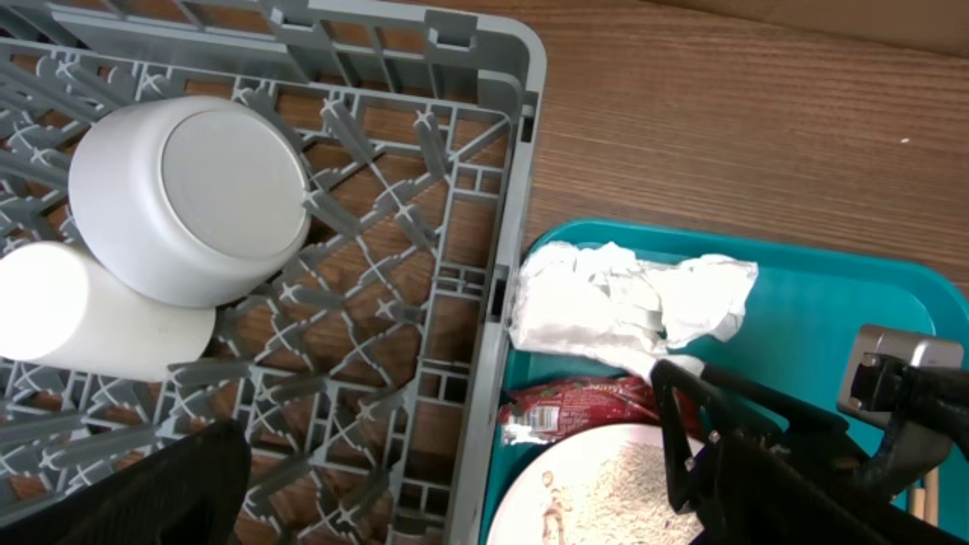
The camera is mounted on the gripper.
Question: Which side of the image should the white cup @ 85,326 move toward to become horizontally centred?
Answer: right

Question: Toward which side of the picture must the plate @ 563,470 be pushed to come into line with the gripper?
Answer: left

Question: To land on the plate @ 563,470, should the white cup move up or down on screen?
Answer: down

